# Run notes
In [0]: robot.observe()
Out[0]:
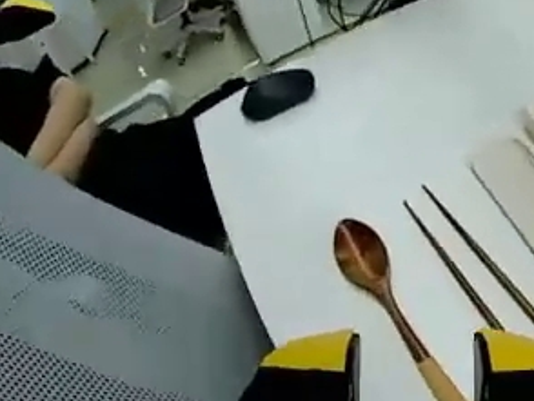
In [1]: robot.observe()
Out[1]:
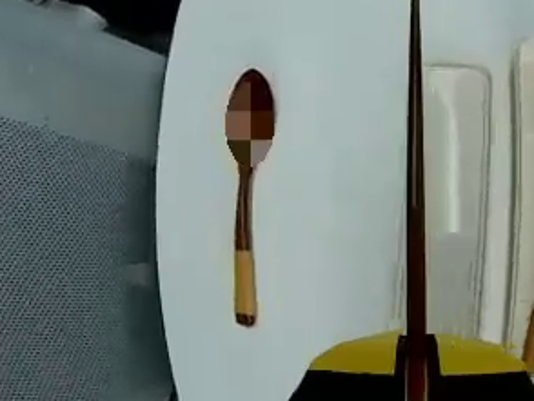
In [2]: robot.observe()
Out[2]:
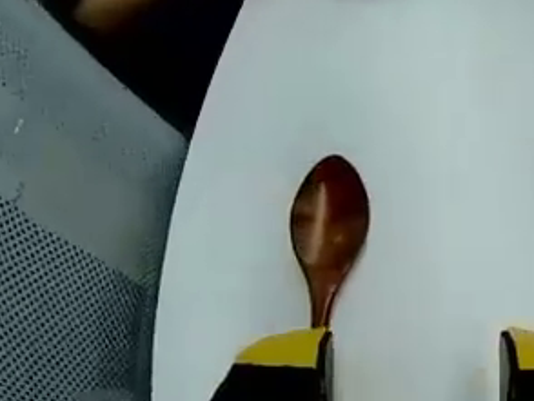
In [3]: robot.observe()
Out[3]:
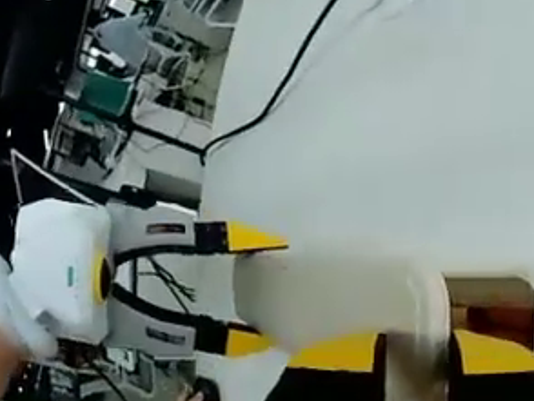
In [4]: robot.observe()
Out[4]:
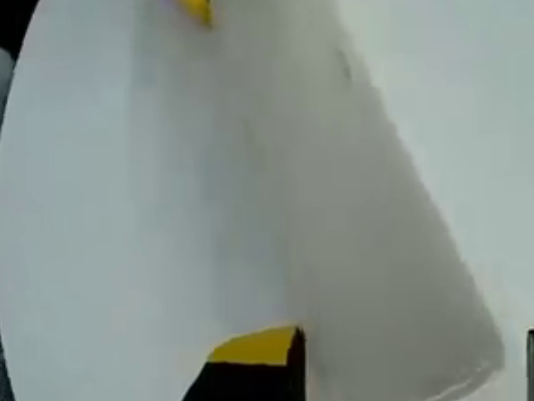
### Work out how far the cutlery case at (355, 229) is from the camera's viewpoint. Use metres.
0.14m.

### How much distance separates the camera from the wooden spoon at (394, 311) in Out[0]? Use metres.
0.25m.

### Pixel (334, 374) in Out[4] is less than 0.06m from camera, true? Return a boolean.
False

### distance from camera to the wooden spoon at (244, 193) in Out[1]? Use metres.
0.28m.

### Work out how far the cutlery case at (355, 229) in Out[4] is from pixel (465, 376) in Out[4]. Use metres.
0.07m.

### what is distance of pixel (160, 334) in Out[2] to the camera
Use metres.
0.19m.

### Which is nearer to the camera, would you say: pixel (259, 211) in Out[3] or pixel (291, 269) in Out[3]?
Pixel (291, 269) in Out[3].

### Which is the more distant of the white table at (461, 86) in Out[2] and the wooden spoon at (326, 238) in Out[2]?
The white table.

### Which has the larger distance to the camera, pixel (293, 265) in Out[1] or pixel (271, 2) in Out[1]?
Pixel (271, 2) in Out[1].

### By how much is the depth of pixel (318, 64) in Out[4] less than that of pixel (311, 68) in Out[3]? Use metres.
0.26m.

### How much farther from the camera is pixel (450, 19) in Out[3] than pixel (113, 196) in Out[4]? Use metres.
0.08m.

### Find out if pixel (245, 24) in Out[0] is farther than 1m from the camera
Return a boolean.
True

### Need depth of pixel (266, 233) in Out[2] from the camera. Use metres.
0.20m.

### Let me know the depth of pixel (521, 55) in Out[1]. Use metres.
0.20m.

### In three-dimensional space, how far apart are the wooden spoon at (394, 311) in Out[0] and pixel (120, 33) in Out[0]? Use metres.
5.02m.

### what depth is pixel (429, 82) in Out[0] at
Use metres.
0.39m.

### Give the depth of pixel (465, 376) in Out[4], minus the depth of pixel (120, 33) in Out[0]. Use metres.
-4.22m.

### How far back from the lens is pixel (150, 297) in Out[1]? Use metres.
0.35m.

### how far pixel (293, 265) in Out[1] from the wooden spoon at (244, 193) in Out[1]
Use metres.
0.06m.

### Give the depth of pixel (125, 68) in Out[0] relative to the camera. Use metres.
3.40m.

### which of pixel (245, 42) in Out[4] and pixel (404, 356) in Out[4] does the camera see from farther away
Pixel (245, 42) in Out[4].

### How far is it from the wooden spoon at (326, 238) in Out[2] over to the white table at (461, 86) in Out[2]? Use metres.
0.14m.

